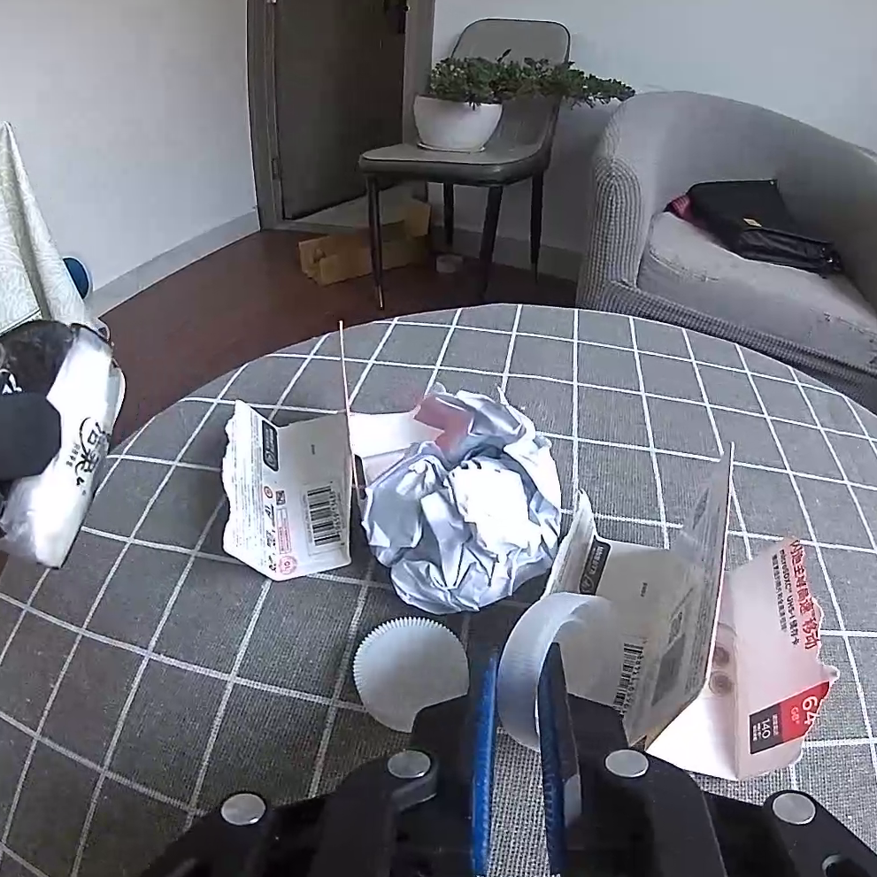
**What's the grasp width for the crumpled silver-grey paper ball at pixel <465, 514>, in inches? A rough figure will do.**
About 2 in.

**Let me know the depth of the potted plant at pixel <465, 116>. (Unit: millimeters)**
About 1031 mm.

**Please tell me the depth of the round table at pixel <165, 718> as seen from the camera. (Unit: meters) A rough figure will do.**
About 0.12 m.

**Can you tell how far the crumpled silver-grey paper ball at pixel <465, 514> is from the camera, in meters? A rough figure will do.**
About 0.13 m.

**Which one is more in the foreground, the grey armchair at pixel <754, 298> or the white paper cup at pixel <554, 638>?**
The white paper cup.

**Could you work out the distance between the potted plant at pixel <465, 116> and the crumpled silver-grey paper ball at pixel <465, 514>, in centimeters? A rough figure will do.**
About 131 cm.

